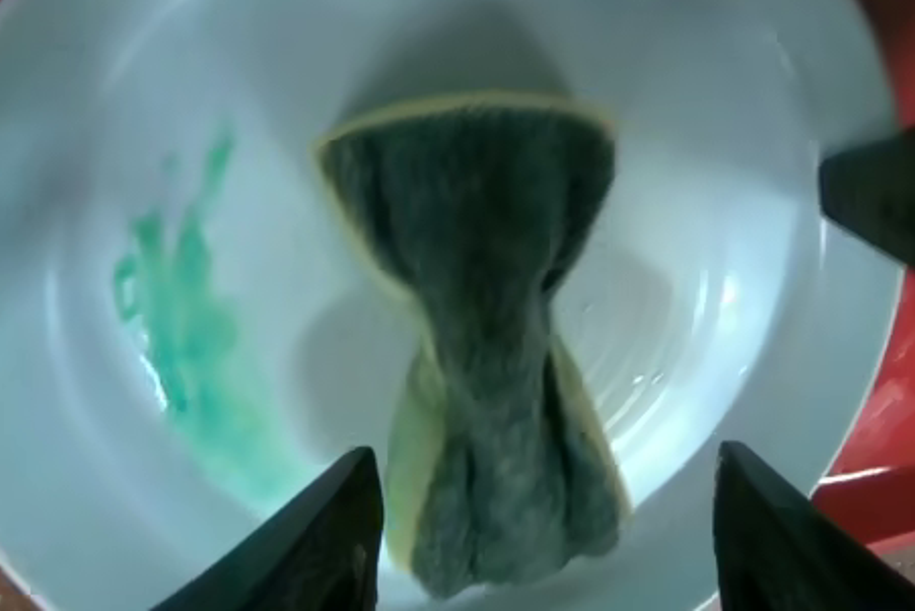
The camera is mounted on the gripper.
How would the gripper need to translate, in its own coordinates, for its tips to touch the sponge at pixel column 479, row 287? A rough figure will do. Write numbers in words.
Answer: left: twelve millimetres, then up: fifteen millimetres, then forward: thirty millimetres
